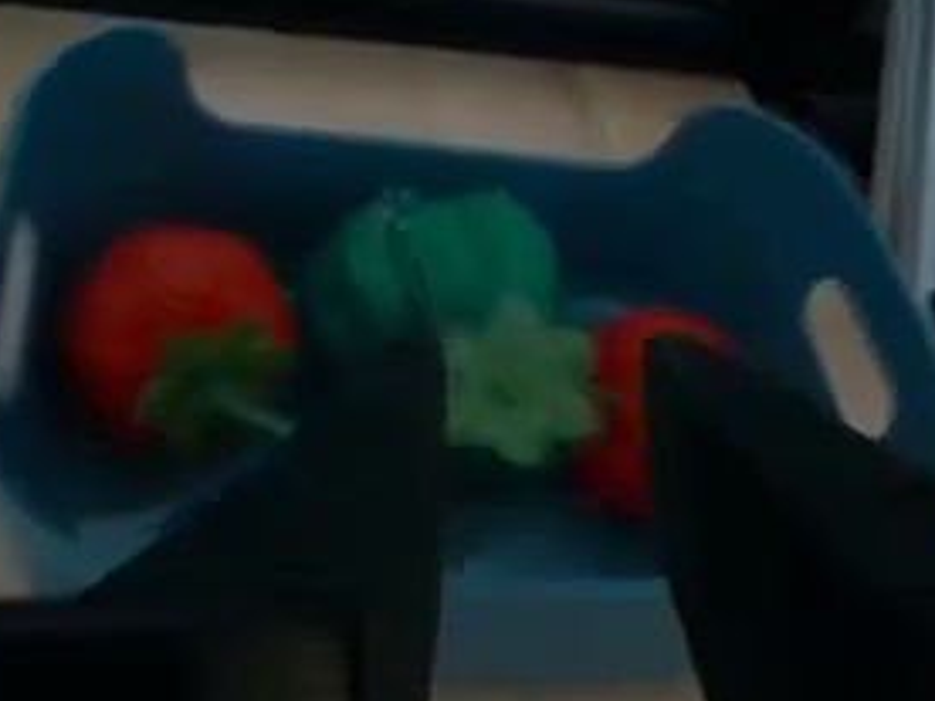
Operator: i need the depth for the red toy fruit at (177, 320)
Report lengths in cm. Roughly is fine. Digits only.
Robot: 19
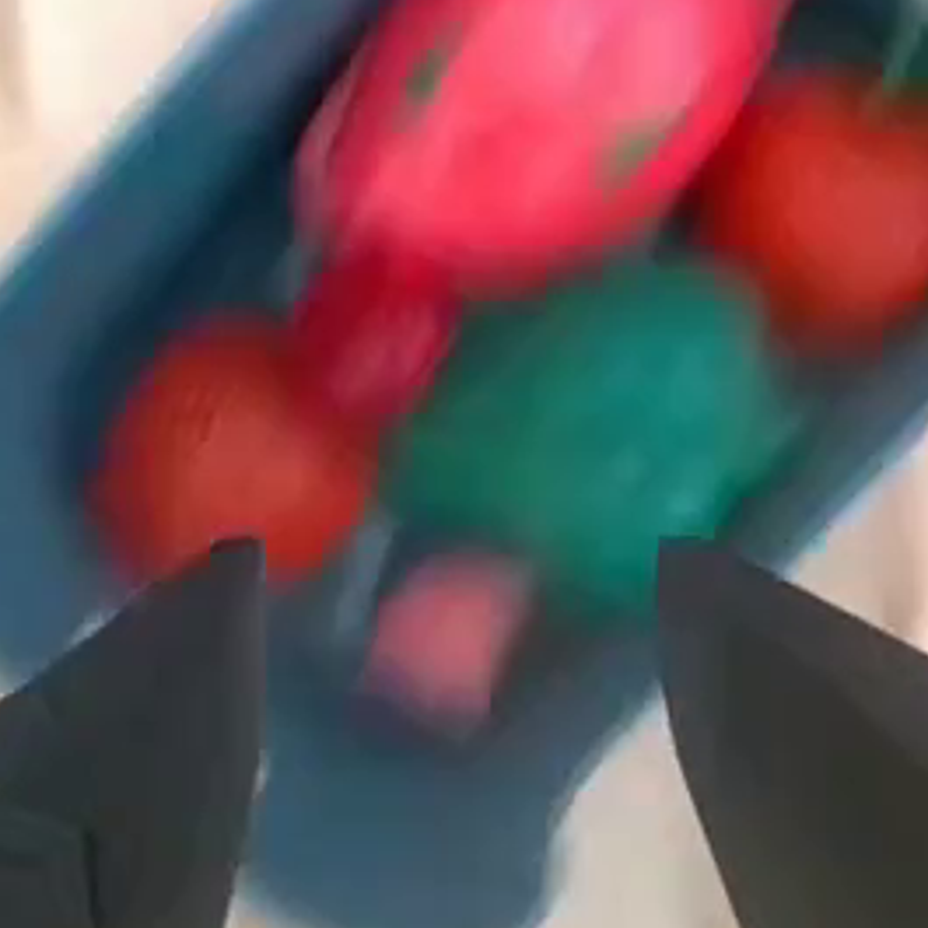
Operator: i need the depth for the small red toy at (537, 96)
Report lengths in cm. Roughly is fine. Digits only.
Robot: 15
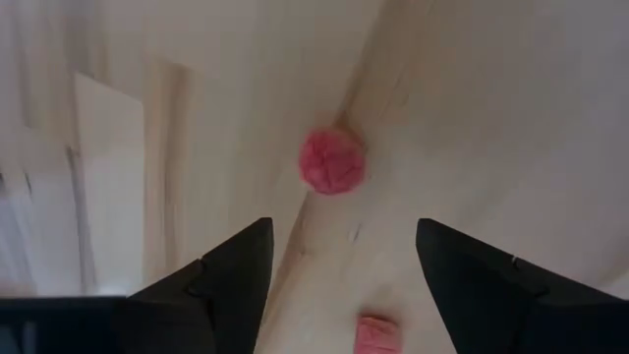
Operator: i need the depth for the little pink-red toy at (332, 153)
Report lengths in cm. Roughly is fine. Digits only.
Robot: 13
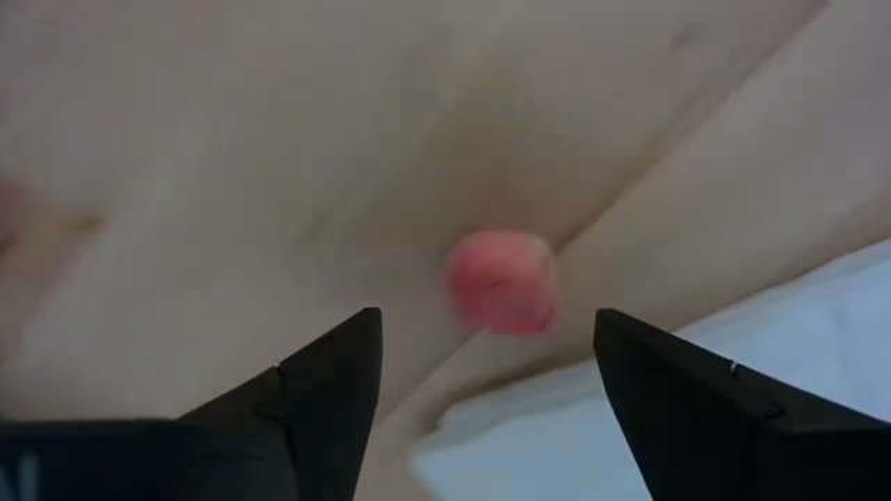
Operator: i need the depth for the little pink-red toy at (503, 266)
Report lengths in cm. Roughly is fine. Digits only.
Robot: 12
